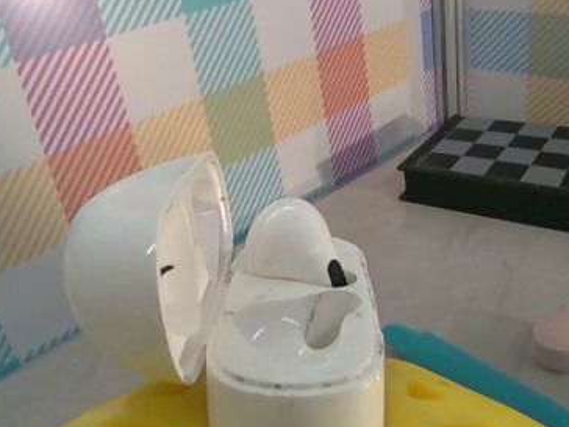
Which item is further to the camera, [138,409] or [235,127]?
[235,127]

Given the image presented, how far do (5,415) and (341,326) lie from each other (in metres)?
0.524

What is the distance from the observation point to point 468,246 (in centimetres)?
63.2

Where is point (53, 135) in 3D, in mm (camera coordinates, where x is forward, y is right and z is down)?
(562, -211, -72)

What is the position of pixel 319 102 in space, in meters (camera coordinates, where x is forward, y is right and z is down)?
(0.778, 0.045, -0.142)

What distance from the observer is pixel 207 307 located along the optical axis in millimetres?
83

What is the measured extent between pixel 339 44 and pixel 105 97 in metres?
0.327

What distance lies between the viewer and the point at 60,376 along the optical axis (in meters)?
0.552

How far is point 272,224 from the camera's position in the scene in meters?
0.088

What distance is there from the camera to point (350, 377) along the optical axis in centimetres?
6.3

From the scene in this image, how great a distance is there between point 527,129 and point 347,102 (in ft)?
0.762

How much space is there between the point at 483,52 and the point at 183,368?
0.905 m

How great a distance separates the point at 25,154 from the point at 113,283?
0.532m

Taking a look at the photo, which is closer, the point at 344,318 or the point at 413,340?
the point at 344,318

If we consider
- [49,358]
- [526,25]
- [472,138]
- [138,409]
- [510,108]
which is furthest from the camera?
[510,108]

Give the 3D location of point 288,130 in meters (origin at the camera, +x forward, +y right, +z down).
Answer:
(0.755, 0.005, -0.103)

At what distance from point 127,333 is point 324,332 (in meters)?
0.024

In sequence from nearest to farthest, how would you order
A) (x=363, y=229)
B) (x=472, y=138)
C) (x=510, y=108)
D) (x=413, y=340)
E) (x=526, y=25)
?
(x=413, y=340), (x=363, y=229), (x=472, y=138), (x=526, y=25), (x=510, y=108)

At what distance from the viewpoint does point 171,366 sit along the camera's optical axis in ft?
0.223

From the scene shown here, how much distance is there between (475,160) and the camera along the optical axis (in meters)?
0.707

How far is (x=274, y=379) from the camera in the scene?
6.2 cm

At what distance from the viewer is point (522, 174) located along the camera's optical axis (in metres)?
0.665

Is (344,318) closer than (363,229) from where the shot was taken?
Yes
